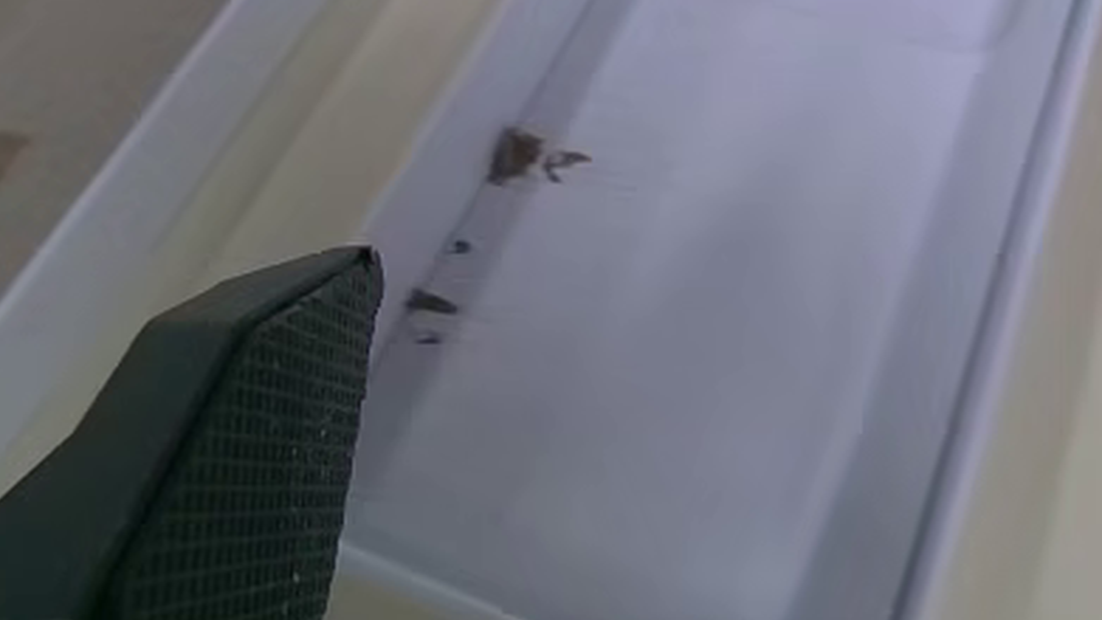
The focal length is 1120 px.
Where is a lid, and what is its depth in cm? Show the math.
Location: (796, 297)
Opposite edges: (433, 118), (1024, 295)
Size in the image = √((1024 − 433)² + (295 − 118)²) = 617 px
Real size ≈ 11.3 cm
Depth = focal length × real size / size in the image = 1120 × 11.3 / 617 = 20.5 cm
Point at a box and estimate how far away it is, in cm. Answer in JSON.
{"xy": [7, 97], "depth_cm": 25.4}
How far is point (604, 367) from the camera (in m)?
0.204
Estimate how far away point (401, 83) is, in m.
0.246
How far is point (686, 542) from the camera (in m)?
0.184
